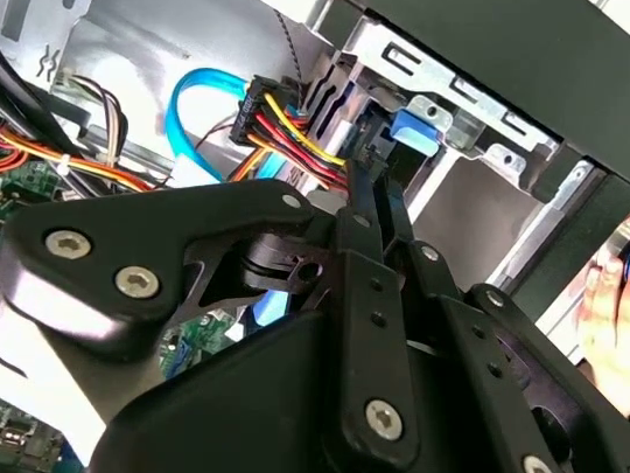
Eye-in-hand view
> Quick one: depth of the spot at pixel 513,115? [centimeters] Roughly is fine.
15 centimeters.
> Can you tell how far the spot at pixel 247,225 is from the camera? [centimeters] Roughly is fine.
10 centimeters.
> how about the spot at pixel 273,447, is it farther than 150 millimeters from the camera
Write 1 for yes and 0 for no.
0
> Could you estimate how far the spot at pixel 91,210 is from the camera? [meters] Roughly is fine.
0.08 meters.
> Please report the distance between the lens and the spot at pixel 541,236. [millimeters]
172 millimeters.
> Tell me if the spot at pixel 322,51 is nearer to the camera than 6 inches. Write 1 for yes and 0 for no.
0
